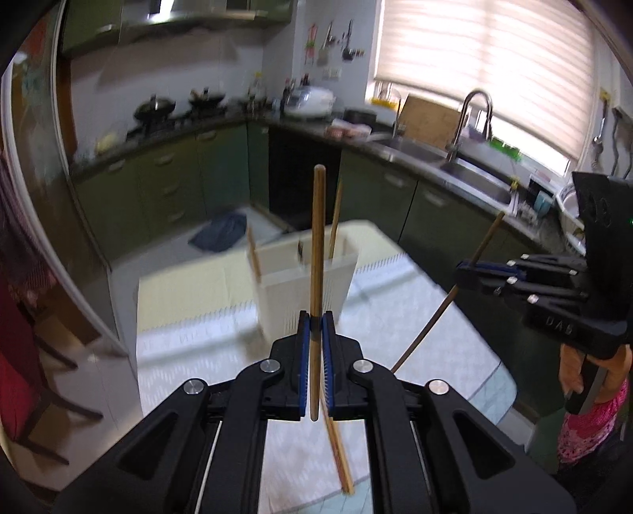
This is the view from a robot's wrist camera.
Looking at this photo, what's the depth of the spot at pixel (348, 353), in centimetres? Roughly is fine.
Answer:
9
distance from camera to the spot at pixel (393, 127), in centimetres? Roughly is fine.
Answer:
124
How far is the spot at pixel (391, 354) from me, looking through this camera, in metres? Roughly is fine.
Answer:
0.37
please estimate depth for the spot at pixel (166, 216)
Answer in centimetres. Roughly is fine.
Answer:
149
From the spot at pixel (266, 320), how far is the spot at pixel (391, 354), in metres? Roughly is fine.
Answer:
0.21
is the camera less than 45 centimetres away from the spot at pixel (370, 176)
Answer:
no
